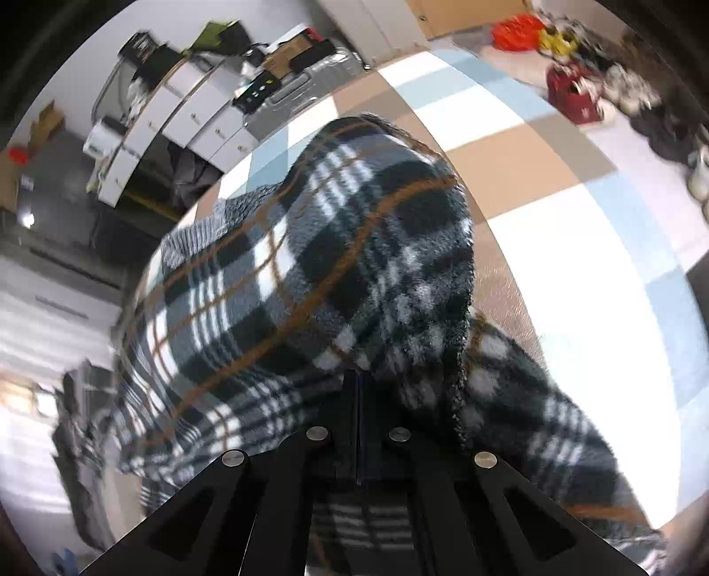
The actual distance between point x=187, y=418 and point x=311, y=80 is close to 35.9 inches.
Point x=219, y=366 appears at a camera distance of 4.7 inches.
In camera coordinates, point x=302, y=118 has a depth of 9.1 inches.
